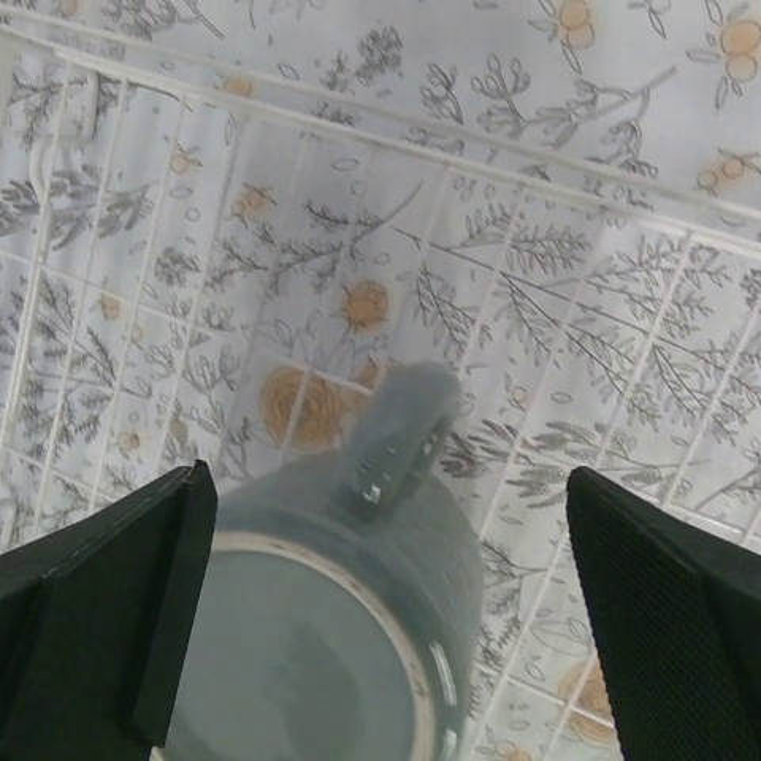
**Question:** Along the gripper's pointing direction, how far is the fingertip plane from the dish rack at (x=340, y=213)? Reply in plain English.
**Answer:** The remaining forward travel before the fingers are even with the dish rack at (x=340, y=213) is 16 cm.

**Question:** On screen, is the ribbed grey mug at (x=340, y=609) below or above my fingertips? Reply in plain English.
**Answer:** The ribbed grey mug at (x=340, y=609) appears below the fingertips in the photo.

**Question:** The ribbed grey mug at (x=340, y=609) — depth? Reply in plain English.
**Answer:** The ribbed grey mug at (x=340, y=609) appears at a camera distance of 16 cm.

